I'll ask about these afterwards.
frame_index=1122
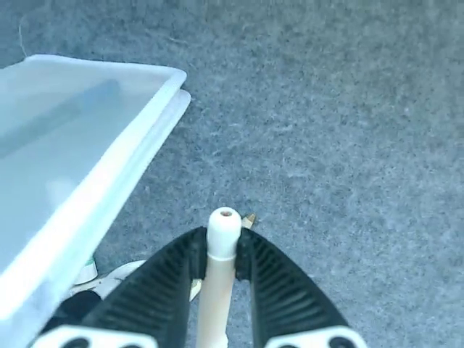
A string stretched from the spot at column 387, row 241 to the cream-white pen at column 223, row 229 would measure 17.5 cm.
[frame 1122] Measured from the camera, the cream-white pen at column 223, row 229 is 11.9 cm away.
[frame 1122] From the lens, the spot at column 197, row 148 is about 24.8 cm away.
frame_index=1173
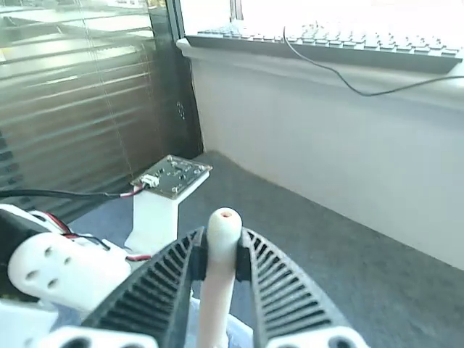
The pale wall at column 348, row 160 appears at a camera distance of 52.6 cm.
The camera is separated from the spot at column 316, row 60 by 45.0 cm.
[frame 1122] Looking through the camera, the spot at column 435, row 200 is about 24.1 cm away.
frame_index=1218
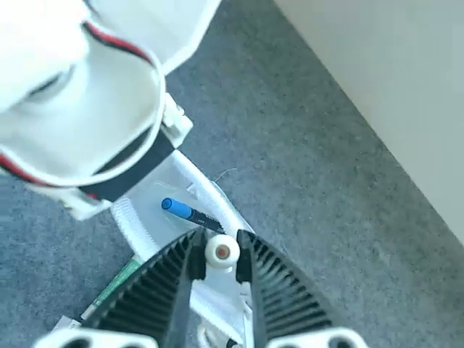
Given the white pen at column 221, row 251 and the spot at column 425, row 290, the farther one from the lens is the spot at column 425, row 290.
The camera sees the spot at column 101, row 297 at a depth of 28.6 cm.
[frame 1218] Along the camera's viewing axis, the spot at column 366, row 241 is 39.1 cm out.
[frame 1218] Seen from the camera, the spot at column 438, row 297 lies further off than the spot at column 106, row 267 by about 8.9 cm.
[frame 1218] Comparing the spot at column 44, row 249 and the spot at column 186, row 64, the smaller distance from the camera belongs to the spot at column 44, row 249.
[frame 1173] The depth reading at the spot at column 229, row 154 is 74.6 cm.
